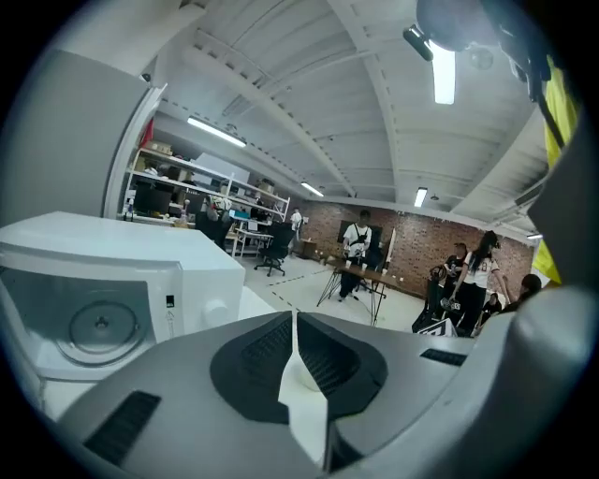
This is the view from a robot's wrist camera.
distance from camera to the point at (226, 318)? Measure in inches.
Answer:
Roughly 7.1in.
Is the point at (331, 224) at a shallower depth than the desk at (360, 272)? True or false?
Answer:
False.
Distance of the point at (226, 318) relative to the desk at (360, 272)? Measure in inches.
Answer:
Roughly 71.6in.
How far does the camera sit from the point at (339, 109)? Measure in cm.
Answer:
Roughly 155.8cm.
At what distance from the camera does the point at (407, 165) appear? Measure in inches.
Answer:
Roughly 84.9in.
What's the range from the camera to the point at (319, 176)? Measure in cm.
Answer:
Roughly 410.2cm.
